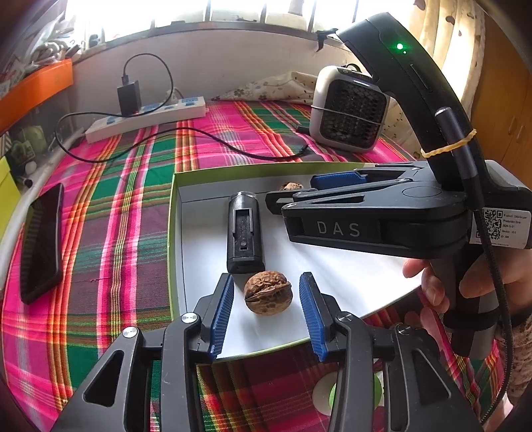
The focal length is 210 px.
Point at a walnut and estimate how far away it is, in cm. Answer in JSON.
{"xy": [266, 291], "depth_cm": 11.5}
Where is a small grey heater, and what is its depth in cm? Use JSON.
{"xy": [349, 107], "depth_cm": 24.2}
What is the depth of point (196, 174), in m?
0.165
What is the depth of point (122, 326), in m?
0.105
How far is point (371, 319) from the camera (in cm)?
13.1
